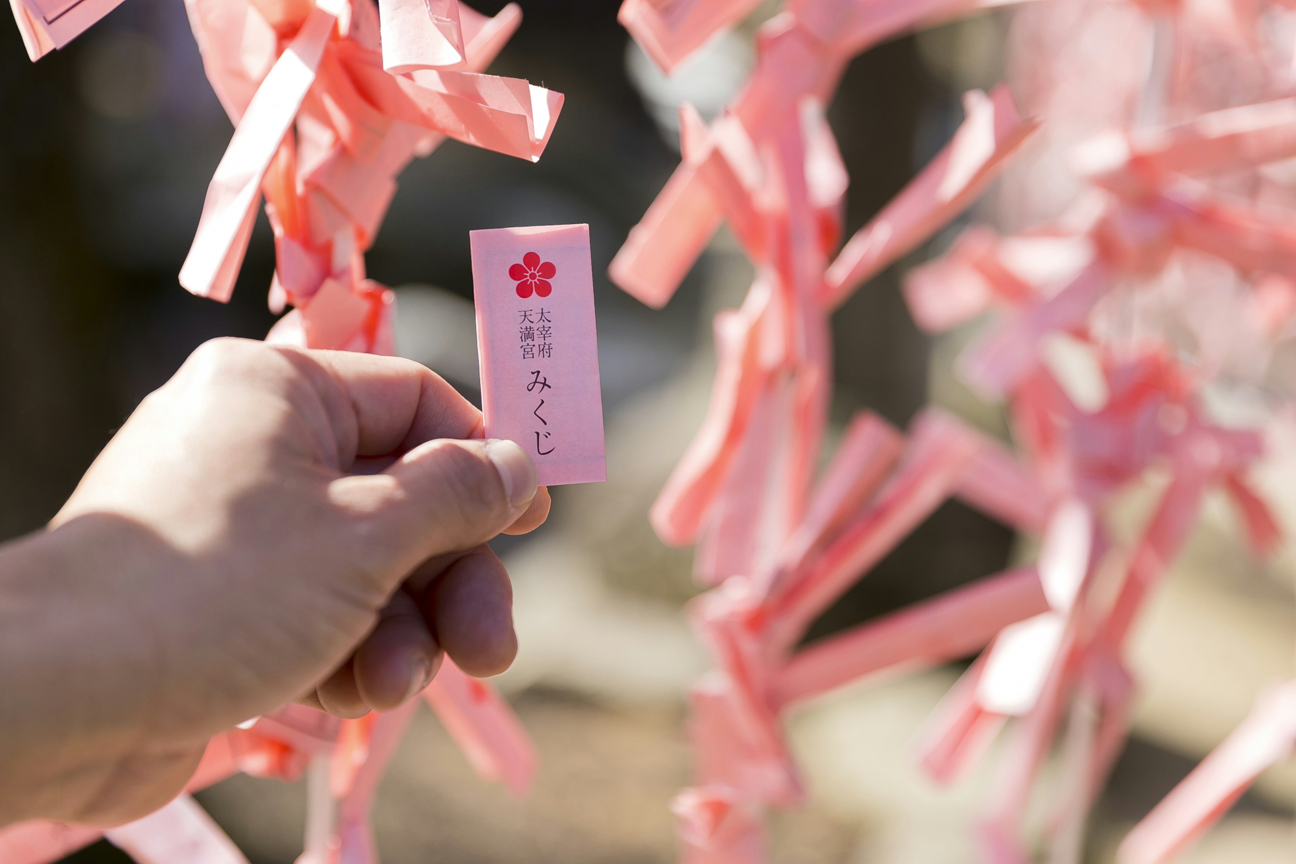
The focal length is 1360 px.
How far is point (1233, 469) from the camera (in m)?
0.572
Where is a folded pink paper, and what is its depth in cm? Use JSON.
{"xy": [539, 346], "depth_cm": 36.2}
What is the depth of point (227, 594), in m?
0.318
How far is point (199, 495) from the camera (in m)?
0.321
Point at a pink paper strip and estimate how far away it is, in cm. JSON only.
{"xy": [915, 634], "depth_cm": 48.4}
